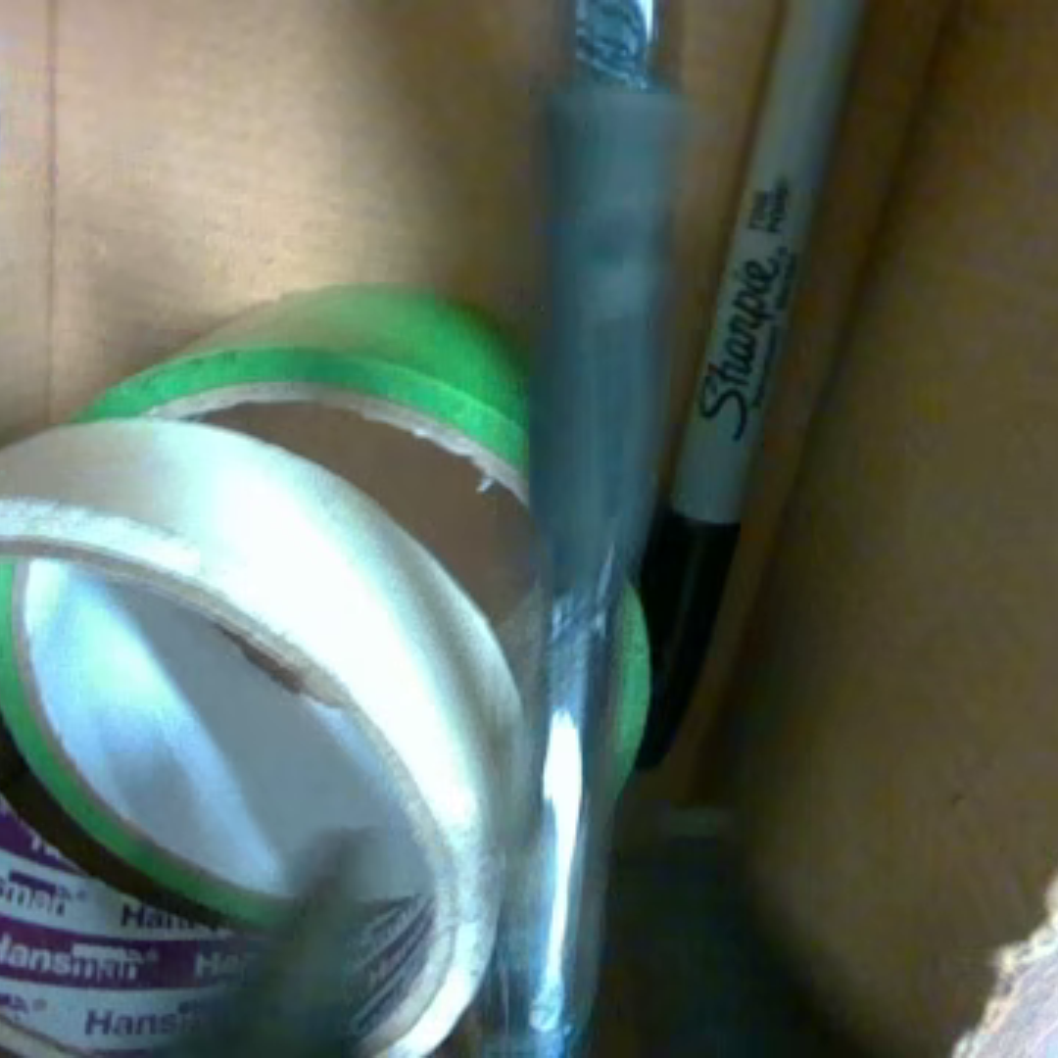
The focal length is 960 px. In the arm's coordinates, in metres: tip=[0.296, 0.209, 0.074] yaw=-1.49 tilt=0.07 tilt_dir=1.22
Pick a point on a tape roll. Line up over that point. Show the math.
Tape roll: at (74, 971)
Spot straight below the gripper: (523, 826)
Offset right in the image ≈ -0.063 m
Offset up in the image ≈ -0.039 m
Image right, in the arm's axes = (cos(yaw), sin(yaw)) = (cos(-1.49), sin(-1.49)) = (0.081, -0.997)
Image up, in the arm's axes = (-sin(yaw), cos(yaw)) = (0.997, 0.081)
Move = offset right × image right + offset up × image up = -0.063 × (0.081, -0.997) + (-0.039) × (0.997, 0.081) = (-0.044, 0.060) m
Goal = tip + move = (0.296, 0.209) + (-0.044, 0.060) = (0.252, 0.269) m
Distance to move = √((-0.044)² + 0.060²) = 0.074 m
Lined up before the move (within 0.02 m)? 0.074 ≥ 0.02, so no
